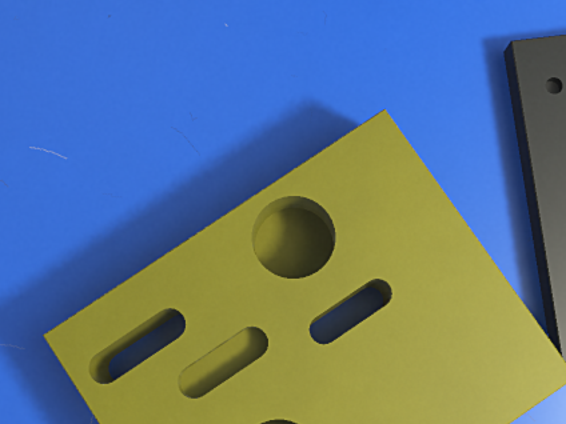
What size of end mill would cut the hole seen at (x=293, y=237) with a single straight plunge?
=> About 34 mm.
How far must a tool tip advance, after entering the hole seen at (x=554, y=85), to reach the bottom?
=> About 5 mm.
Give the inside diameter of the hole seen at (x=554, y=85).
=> About 8 mm.
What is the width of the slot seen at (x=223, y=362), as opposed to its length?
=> About 13 mm.
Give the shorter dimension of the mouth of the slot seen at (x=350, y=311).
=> About 12 mm.
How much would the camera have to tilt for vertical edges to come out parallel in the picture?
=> About 80 deg.
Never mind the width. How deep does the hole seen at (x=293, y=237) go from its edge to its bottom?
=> About 26 mm.
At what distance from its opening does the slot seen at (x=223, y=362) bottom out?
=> About 9 mm.
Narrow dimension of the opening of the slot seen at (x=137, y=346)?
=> About 13 mm.
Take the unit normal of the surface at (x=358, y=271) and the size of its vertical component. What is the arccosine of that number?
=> About 0 deg.
